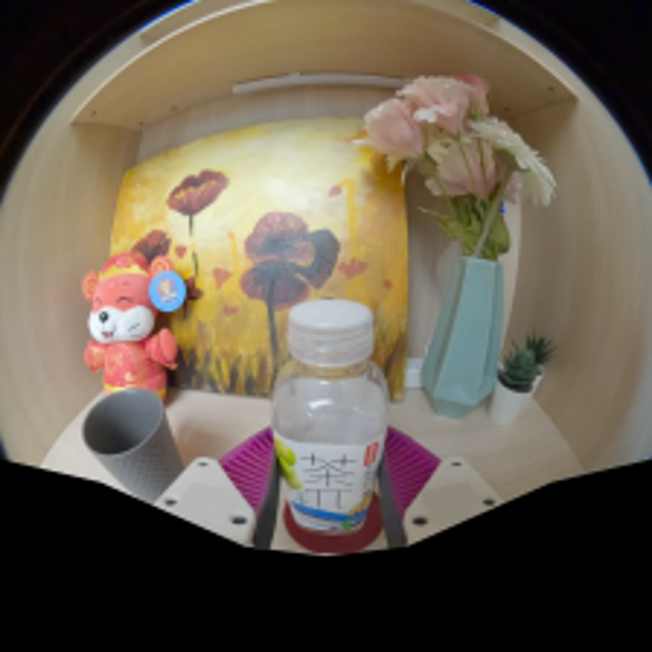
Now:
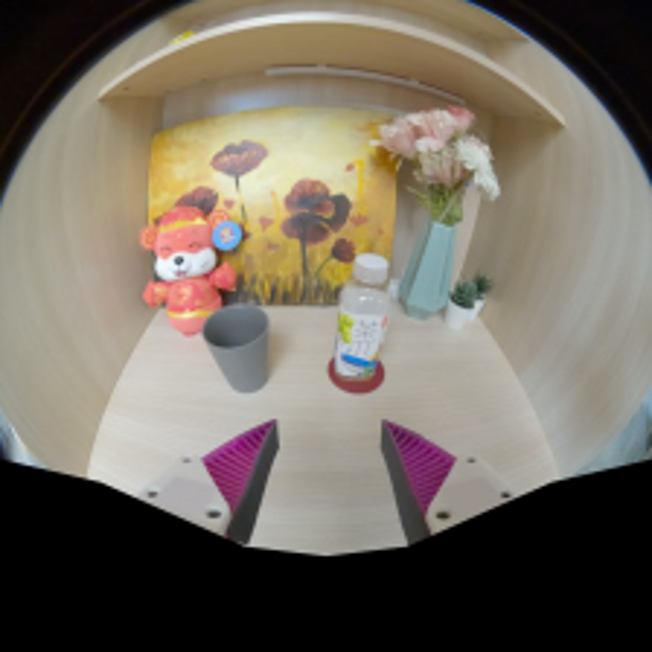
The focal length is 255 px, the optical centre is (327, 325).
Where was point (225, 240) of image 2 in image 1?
[165, 297]
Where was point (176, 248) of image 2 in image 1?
[105, 302]
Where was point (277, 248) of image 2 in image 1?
[236, 314]
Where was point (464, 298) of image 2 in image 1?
[520, 377]
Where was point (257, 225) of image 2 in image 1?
[211, 280]
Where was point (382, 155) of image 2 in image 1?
[380, 168]
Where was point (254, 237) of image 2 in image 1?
[207, 296]
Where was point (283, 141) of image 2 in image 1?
[248, 165]
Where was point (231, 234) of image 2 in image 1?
[172, 289]
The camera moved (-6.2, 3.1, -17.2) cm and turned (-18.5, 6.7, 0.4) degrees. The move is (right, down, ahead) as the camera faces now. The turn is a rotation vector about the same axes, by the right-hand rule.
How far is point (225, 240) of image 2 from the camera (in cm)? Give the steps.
Match in image 1: (165, 297)
Lens distortion: too large to triangulate
Depth by eye ≈ 39.7 cm
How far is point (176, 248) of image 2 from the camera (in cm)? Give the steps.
Match in image 1: (105, 302)
Lens distortion: too large to triangulate
Depth by eye ≈ 34.3 cm
